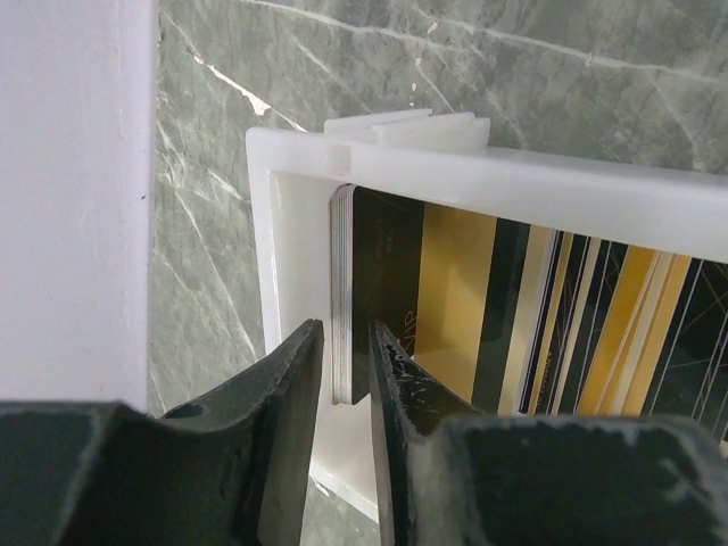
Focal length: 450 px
**Work out which of the surface at <75, 389> and the surface at <498, 236> is closer to the camera.**
The surface at <498, 236>.

**Which would the camera see as farther away: the surface at <64, 250> or the surface at <495, 362>?**
The surface at <64, 250>.

**What's the as-the-crow-flies distance from the surface at <64, 250> to the surface at <118, 171>?**
Approx. 2.8 inches.

**what's the real distance the surface at <75, 389> to the surface at <79, 267>**
Approx. 5.8 inches.

**which of the surface at <543, 69> and the surface at <79, 267> does the camera see from farther away**
The surface at <79, 267>.

**Along the viewing direction, how far away is the surface at <118, 171>?**
Approx. 12.4 inches.

